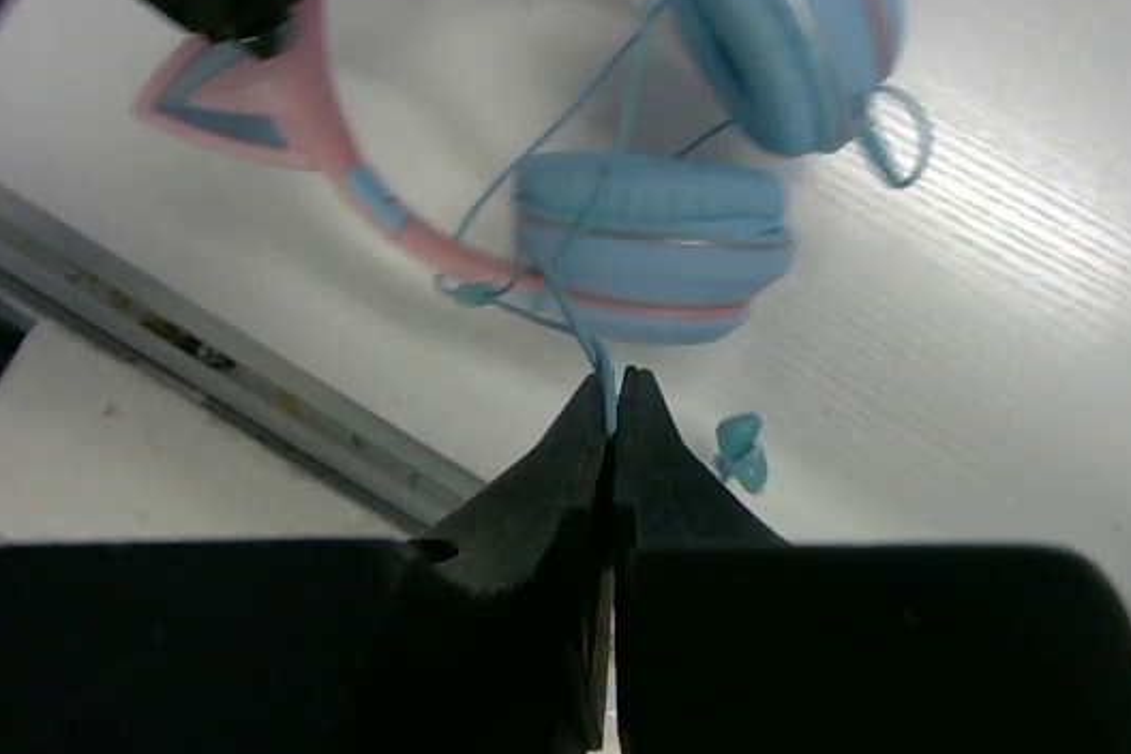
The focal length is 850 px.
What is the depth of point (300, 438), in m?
0.351
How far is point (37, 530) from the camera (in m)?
0.350
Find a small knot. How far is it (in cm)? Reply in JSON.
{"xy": [740, 461], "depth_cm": 34.0}
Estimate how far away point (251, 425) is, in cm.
35.1
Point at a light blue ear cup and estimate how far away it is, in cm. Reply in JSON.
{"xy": [682, 232], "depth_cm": 24.5}
